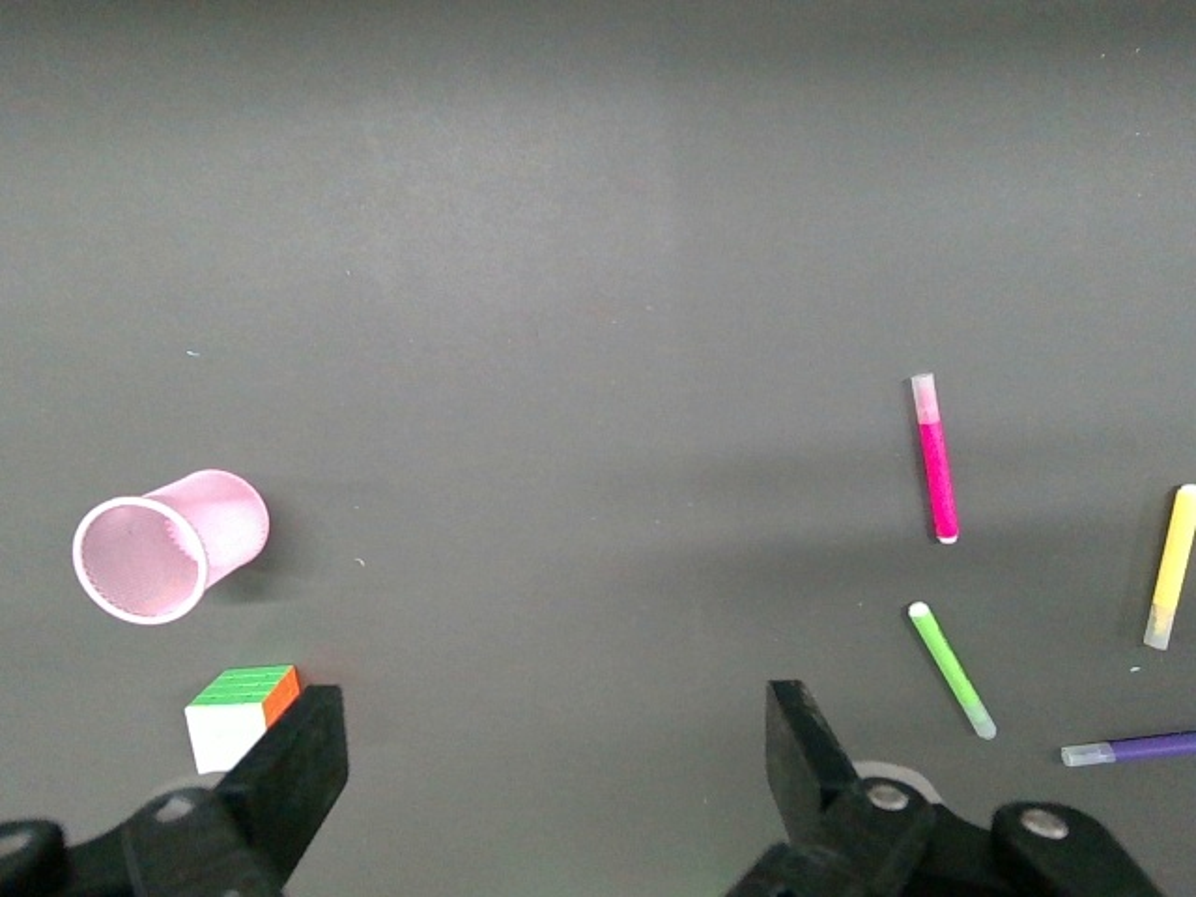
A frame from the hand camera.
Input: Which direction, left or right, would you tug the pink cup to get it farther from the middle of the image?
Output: left
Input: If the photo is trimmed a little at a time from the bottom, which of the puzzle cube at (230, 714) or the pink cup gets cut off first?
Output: the puzzle cube
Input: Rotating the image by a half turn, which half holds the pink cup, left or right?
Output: right
